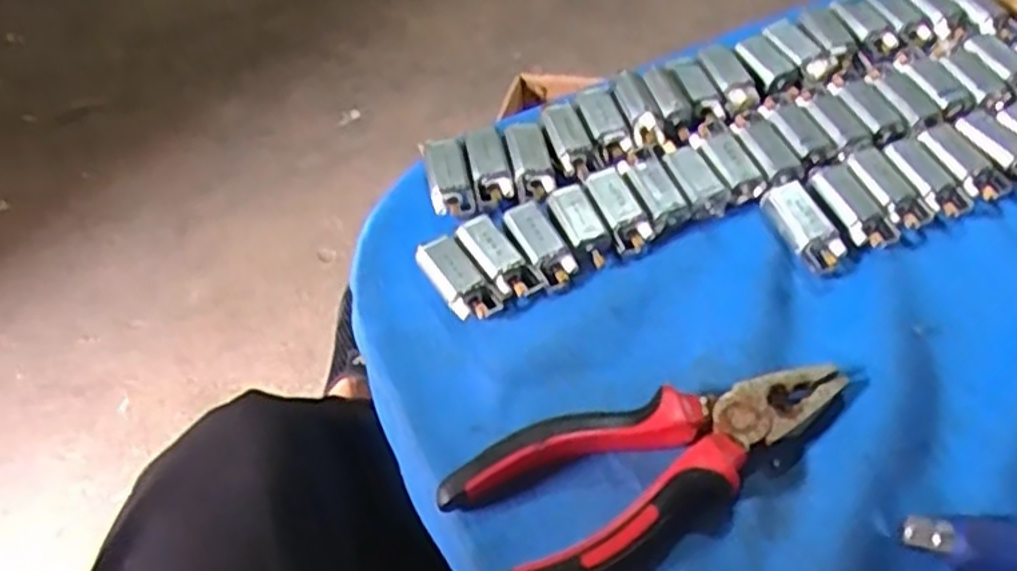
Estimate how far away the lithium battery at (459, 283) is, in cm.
37.7
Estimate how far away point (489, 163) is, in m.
0.413
